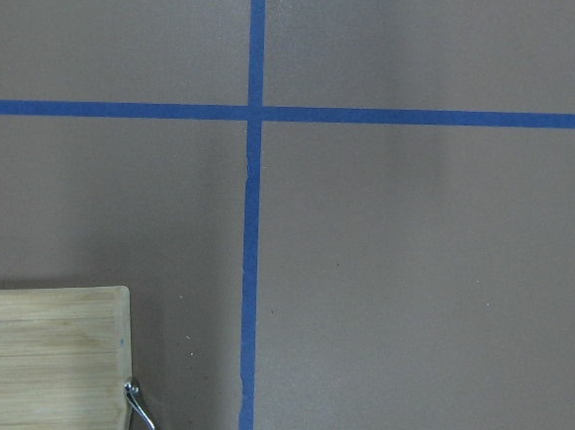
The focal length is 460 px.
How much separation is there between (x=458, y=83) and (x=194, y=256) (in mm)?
222

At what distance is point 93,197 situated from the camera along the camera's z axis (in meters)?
0.318

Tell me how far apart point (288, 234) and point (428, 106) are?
0.438ft

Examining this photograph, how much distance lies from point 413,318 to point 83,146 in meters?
0.259

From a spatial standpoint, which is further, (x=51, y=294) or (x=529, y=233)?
(x=529, y=233)

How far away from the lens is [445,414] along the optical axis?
0.320 metres

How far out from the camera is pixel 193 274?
0.318m

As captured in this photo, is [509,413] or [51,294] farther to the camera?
[509,413]

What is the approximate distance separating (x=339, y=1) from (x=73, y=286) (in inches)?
10.69

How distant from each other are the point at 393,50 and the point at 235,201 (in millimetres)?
153

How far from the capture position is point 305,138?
319 millimetres

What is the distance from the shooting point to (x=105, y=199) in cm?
31.8

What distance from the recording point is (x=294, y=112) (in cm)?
31.9

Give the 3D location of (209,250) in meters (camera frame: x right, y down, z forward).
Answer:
(-0.054, 0.025, 0.319)

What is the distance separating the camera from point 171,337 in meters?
0.318

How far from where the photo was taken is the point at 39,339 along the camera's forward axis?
29.9cm

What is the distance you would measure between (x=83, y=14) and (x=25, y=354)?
233 millimetres

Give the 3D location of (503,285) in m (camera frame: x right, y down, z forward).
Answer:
(0.153, 0.050, 0.321)

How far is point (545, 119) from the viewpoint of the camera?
320 millimetres

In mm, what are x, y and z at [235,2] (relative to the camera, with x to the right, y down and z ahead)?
(-37, -149, 319)
